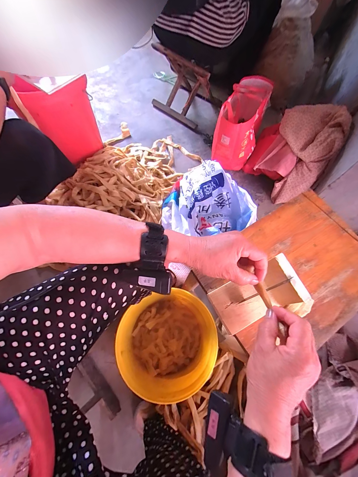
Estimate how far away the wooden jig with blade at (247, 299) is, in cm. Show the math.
Edges: (223, 324), (300, 280)
Real size ≈ 14.2 cm
Size in the image = √((300 − 223)² + (324 − 280)²) = 89 px
Focal length ≈ 200 px
Distance = focal length × real size / size in the image = 200 × 14.2 / 89 = 31.9 cm
